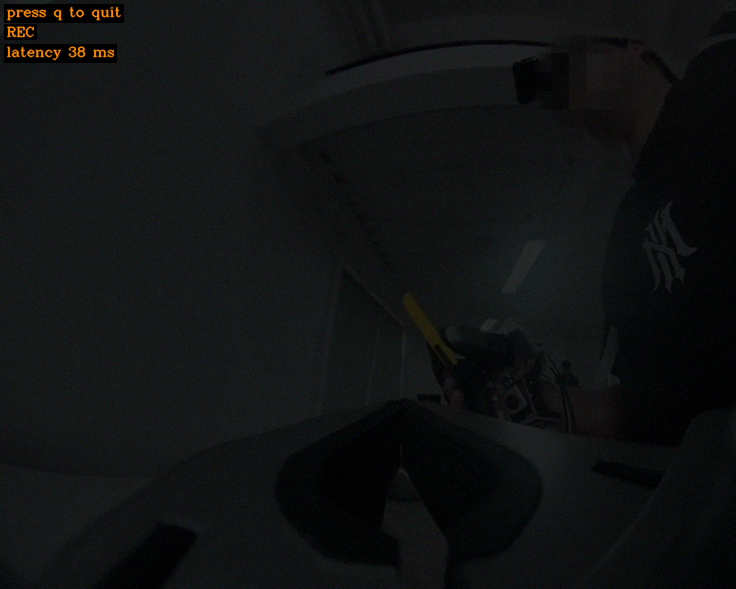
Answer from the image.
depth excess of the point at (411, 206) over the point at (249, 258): 0.86 m
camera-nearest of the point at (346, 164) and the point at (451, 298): The point at (346, 164)
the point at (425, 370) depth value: 4.17 m
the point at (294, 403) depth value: 1.42 m
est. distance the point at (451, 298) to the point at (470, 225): 2.01 m
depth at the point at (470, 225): 2.08 m
